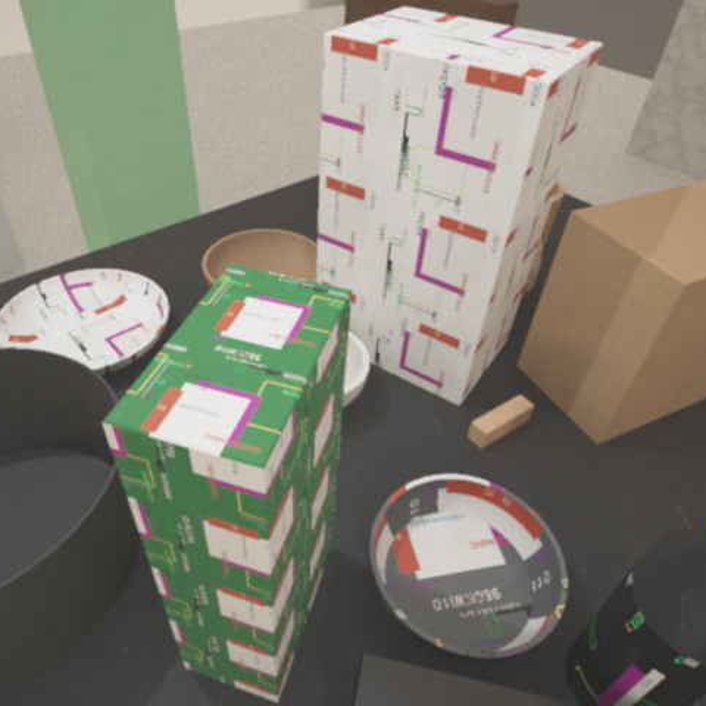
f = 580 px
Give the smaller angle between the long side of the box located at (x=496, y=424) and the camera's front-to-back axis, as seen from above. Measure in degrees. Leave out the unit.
50
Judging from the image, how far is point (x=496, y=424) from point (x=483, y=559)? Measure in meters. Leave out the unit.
0.106
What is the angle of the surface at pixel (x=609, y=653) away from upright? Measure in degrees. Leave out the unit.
0
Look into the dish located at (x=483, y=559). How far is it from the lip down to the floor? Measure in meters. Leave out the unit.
0.026
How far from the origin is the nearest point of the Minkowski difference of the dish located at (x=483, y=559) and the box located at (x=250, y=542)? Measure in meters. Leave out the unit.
0.024
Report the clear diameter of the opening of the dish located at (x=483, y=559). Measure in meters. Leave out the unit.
0.104
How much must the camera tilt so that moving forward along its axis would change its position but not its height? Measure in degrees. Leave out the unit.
42
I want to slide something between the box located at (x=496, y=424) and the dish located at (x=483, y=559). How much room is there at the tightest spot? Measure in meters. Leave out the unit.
0.055
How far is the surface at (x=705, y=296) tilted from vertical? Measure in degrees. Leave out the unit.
0
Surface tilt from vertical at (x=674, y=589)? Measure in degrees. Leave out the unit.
23
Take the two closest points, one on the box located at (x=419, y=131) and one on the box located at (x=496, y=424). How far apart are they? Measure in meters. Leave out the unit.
0.026
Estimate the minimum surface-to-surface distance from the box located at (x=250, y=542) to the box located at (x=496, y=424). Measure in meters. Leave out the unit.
0.138
